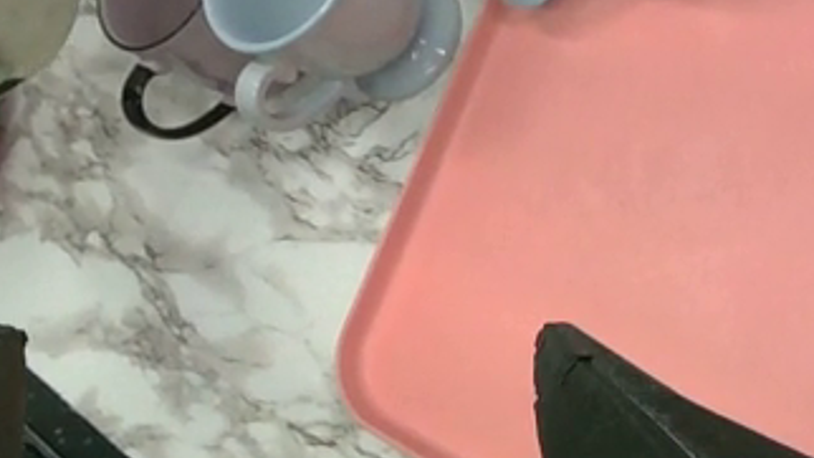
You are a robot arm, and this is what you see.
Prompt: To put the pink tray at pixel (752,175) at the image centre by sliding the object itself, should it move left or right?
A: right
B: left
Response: B

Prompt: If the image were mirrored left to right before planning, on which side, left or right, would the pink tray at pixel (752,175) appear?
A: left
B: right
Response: A

